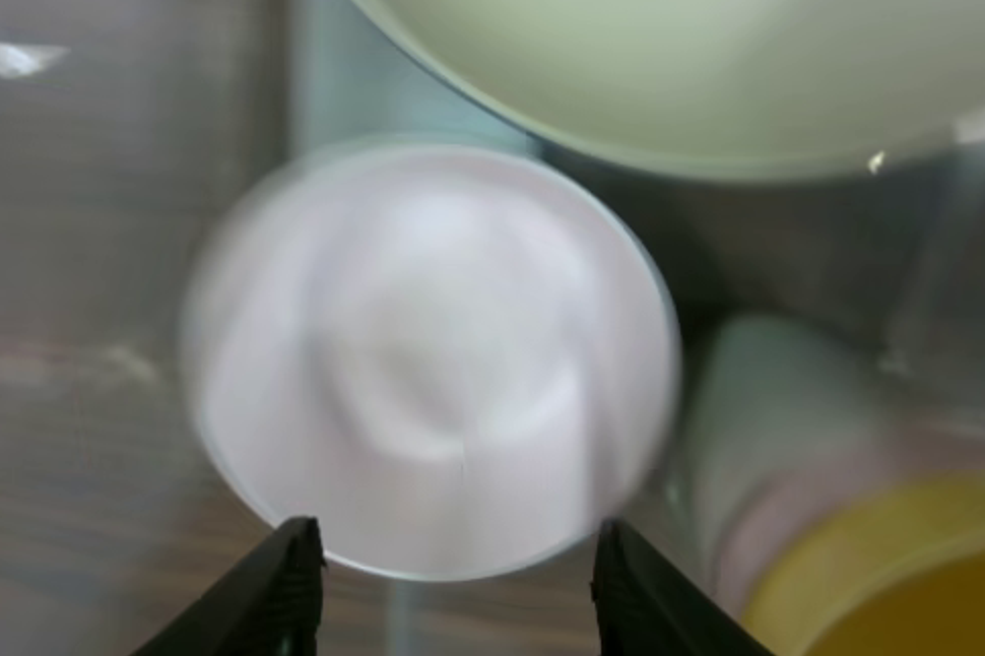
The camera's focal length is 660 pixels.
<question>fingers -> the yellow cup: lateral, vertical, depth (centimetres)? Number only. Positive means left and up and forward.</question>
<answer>-8.1, -1.5, +0.7</answer>
